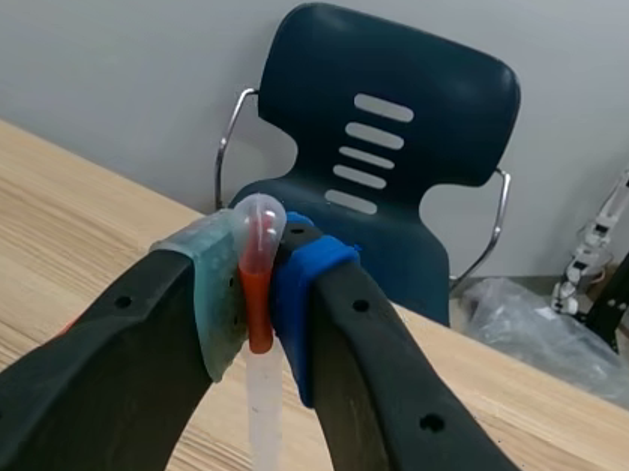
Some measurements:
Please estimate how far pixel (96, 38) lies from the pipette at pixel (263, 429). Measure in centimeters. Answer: Approx. 102.4 cm.
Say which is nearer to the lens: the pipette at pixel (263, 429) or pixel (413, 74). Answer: The pipette at pixel (263, 429).
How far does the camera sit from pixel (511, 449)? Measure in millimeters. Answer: Approx. 407 mm.
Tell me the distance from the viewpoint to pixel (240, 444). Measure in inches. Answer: Approx. 14.1 in.
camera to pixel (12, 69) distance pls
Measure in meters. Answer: Approx. 1.004 m.
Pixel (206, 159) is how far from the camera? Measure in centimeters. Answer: Approx. 121.3 cm.
